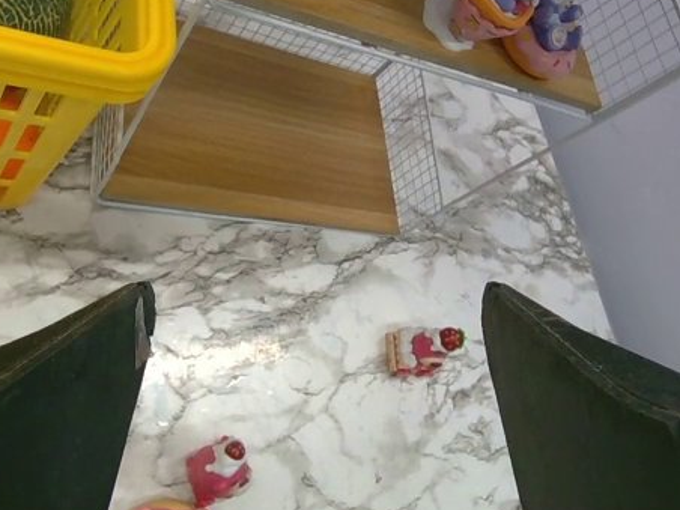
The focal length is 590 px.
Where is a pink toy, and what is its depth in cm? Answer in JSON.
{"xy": [218, 470], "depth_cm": 38.4}
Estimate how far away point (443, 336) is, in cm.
51.8
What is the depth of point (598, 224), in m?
0.829
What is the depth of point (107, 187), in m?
0.453
